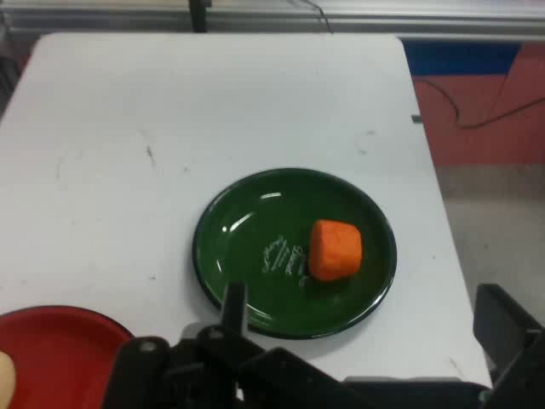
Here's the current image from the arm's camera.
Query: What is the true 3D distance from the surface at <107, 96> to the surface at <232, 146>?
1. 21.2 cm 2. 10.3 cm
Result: 1.
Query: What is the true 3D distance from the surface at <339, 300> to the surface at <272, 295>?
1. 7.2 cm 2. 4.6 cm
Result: 1.
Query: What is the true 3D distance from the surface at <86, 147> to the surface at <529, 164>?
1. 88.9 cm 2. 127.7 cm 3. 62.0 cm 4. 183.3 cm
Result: 2.
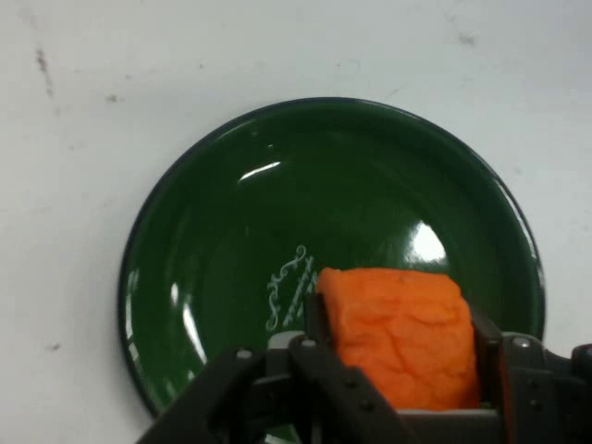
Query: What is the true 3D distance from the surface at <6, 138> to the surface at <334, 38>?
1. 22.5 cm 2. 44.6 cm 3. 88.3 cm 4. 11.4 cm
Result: 1.
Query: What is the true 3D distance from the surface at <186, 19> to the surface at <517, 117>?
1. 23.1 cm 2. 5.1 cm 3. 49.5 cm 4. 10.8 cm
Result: 1.
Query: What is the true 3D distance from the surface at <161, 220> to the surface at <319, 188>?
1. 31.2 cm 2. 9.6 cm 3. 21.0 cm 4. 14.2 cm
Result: 2.
